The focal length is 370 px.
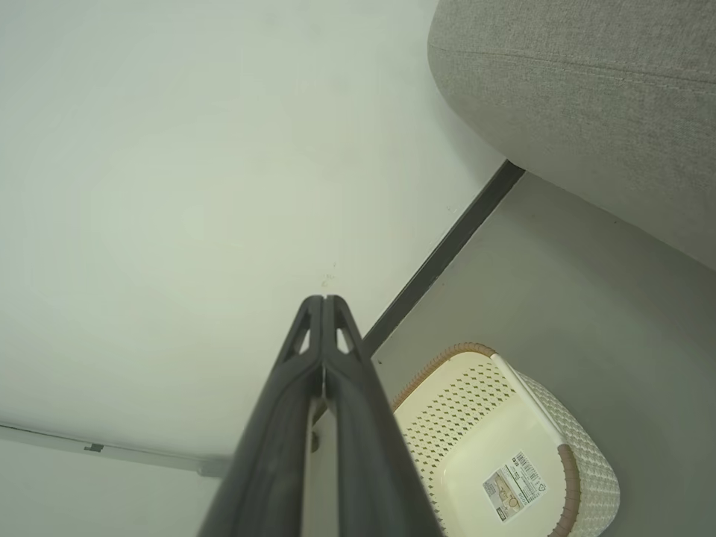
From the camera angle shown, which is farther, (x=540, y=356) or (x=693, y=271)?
(x=540, y=356)

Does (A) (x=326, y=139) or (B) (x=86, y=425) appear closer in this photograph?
(A) (x=326, y=139)

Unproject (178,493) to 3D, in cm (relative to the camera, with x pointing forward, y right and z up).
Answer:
(84.6, -45.0, -56.4)

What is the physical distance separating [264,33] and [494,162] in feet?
1.385

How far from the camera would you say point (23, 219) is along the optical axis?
543 millimetres

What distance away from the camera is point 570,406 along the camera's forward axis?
477mm

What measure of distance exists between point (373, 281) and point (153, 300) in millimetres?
430

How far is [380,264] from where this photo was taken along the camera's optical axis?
2.426ft

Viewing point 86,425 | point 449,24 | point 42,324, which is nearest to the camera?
point 449,24

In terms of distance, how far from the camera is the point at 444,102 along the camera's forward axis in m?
0.598

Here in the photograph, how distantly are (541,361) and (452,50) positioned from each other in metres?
0.422

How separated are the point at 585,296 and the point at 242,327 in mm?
614

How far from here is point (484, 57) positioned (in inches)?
13.80

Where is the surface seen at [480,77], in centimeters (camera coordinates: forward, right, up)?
(37.1, 11.8, 18.4)

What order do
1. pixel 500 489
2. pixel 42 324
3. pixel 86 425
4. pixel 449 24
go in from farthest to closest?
pixel 86 425
pixel 42 324
pixel 500 489
pixel 449 24

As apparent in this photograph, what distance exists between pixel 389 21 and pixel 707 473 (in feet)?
2.111

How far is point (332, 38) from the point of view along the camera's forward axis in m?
0.518

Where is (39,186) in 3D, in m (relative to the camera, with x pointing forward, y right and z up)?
(0.525, -0.479, 0.126)

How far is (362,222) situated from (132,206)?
0.384m

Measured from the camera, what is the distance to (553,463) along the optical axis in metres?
0.463

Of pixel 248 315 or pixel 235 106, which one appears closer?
pixel 235 106

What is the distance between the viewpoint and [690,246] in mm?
306

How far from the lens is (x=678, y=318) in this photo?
0.420 meters
